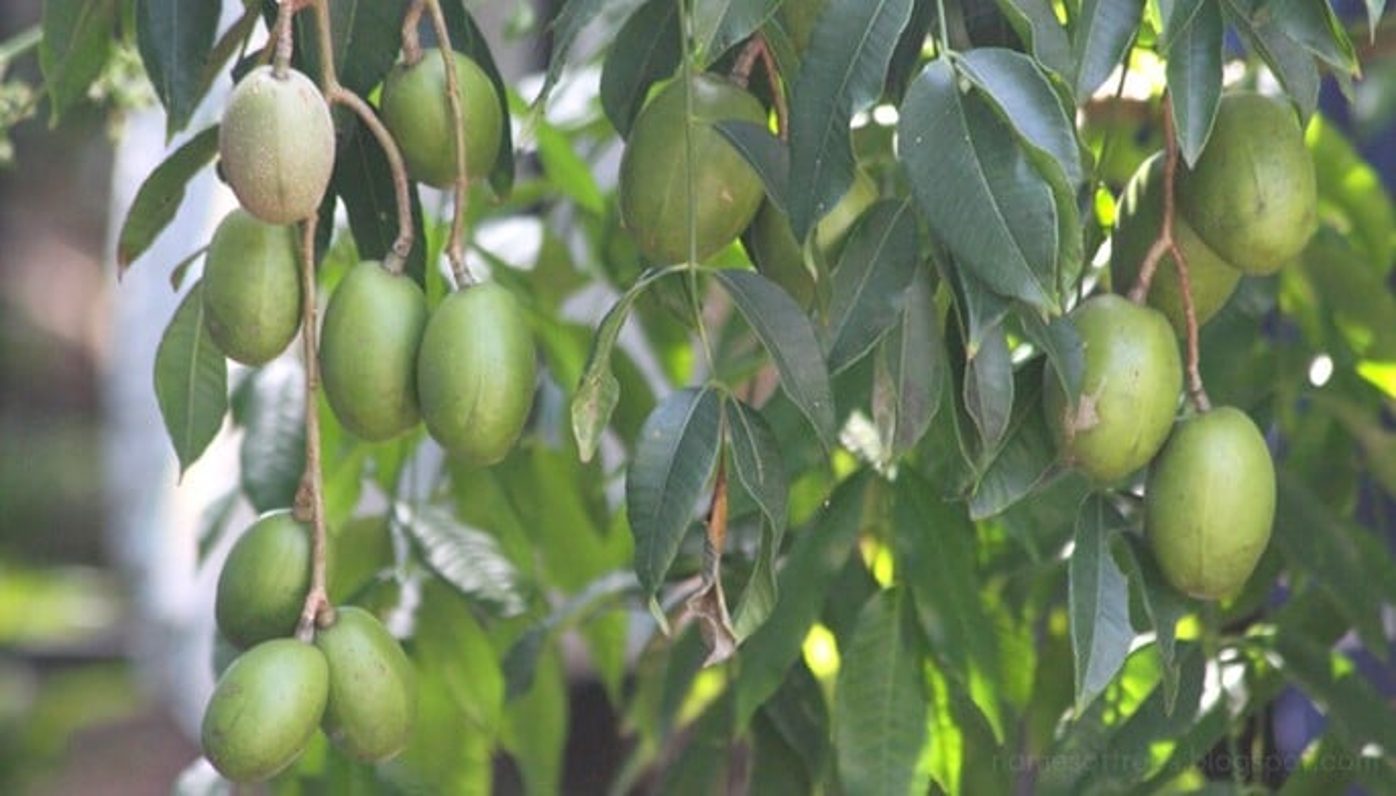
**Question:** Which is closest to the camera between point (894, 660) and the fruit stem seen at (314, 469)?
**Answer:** fruit stem seen at (314, 469)

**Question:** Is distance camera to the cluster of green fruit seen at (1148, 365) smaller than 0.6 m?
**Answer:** no

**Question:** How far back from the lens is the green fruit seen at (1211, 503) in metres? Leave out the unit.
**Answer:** 1.2

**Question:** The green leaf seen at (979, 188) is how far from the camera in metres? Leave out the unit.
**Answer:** 1.1

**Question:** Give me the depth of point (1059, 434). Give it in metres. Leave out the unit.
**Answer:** 1.2

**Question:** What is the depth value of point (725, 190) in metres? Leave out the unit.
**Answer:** 1.2

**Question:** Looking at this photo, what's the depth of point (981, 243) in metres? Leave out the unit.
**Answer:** 1.1

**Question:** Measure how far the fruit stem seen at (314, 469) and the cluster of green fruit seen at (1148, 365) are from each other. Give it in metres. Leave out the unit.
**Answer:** 0.3

